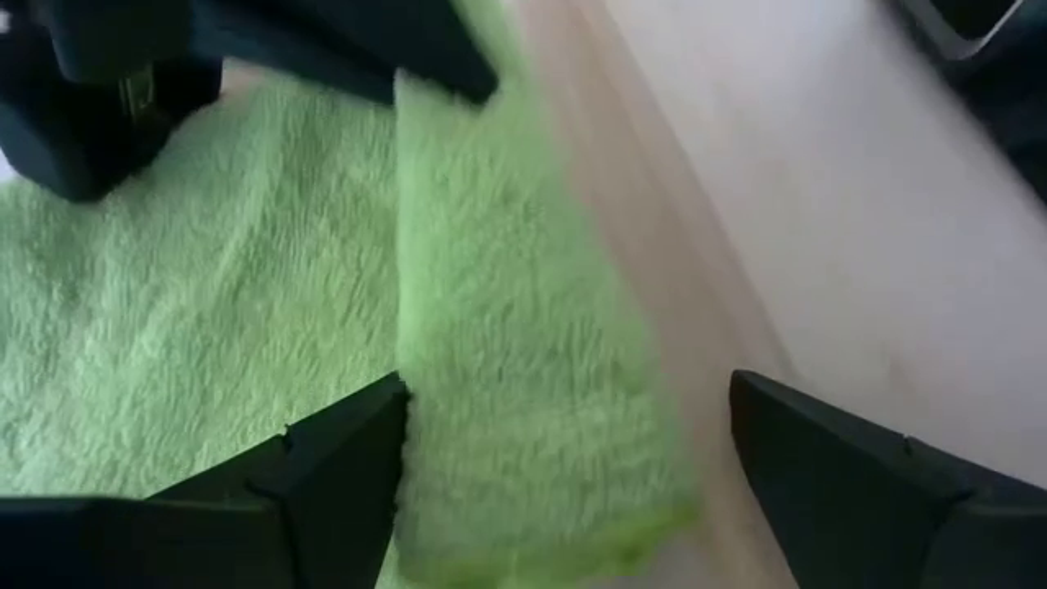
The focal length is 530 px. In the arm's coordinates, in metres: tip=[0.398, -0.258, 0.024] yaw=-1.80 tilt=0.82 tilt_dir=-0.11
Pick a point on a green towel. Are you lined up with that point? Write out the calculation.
Green towel: pixel (344, 239)
Going straight down, the gripper lands at: (576, 393)
Gap right in the image ≈ -0.062 m
Gap up in the image ≈ 0.048 m
Image right, in the arm's axes = (cos(yaw), sin(yaw)) = (cos(-1.80), sin(-1.80)) = (-0.227, -0.974)
Image up, in the arm's axes = (-sin(yaw), cos(yaw)) = (0.974, -0.227)
Move = gap right × image right + gap up × image up = -0.062 × (-0.227, -0.974) + 0.048 × (0.974, -0.227) = (0.061, 0.049) m
New position = tip + move = (0.398, -0.258) + (0.061, 0.049) = (0.459, -0.209) m
Length of the move = √(0.061² + 0.049²) = 0.078 m
Lined up (within 0.02 m)? 0.078 ≥ 0.02, so no
